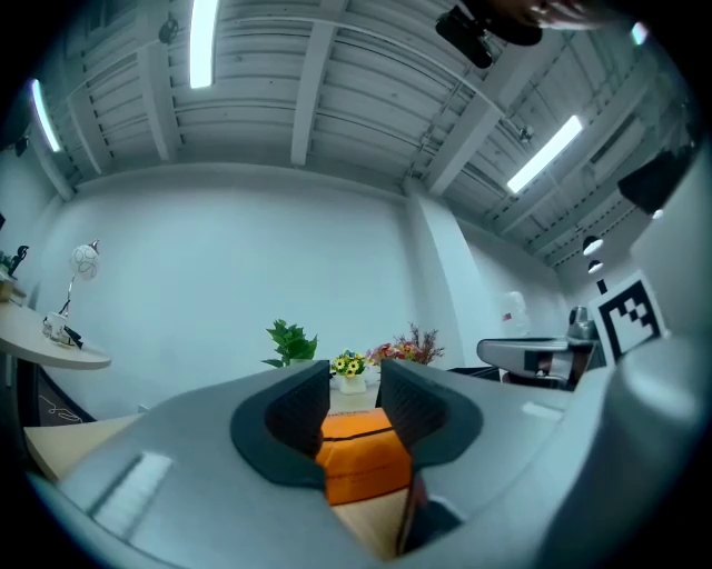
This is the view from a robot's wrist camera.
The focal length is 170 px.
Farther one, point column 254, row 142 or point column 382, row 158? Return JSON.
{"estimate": "point column 382, row 158"}

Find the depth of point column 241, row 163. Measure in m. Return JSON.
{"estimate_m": 1.24}

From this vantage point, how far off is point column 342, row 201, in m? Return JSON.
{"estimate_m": 1.57}

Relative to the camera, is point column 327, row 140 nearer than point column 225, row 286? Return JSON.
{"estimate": false}

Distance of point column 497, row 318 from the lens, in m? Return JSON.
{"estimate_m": 1.32}

